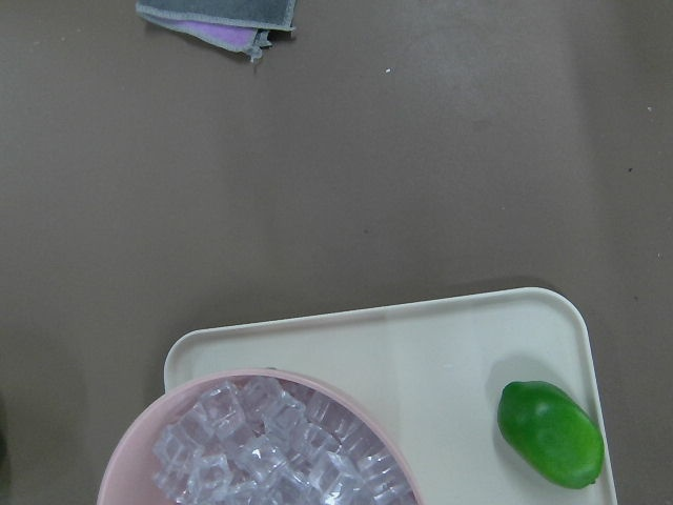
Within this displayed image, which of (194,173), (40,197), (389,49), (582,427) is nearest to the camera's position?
(582,427)

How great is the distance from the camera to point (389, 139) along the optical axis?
1.201 feet

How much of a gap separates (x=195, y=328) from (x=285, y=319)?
7.6 centimetres

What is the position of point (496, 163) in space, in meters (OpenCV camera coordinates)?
(0.114, -0.063, 0.349)

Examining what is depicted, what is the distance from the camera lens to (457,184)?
13.95 inches

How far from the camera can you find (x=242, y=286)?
0.384 metres

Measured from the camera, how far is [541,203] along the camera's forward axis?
34.2 cm

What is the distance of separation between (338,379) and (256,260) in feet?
0.365

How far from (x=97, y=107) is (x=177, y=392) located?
26.9 centimetres

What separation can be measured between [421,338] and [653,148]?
204mm

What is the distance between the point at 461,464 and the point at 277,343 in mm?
158

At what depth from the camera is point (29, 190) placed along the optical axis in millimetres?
427

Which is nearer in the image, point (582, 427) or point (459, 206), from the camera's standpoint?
point (582, 427)

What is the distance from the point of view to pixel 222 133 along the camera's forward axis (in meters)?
0.393

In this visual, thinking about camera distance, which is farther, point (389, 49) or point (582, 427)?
point (389, 49)

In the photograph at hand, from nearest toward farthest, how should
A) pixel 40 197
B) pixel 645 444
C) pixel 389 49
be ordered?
pixel 645 444
pixel 389 49
pixel 40 197

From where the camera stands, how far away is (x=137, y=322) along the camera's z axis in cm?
40.0

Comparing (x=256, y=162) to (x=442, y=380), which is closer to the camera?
(x=442, y=380)

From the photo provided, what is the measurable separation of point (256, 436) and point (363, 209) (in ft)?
0.574

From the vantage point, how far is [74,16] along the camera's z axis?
0.427m

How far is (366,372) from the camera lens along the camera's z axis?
359 mm

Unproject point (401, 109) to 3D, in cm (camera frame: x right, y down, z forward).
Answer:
(4.8, -10.6, 36.5)

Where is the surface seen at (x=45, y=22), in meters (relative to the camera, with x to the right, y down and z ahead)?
(-0.261, -0.204, 0.433)
